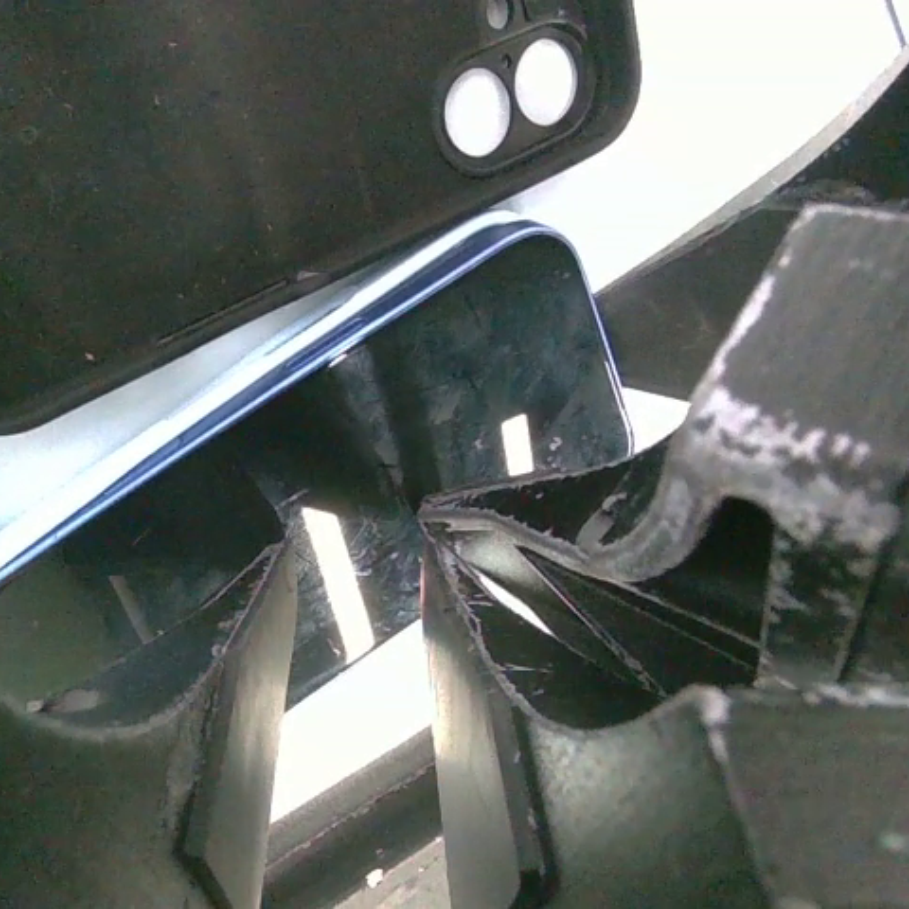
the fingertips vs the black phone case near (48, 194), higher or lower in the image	lower
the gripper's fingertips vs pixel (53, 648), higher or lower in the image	higher
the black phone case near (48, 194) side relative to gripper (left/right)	left
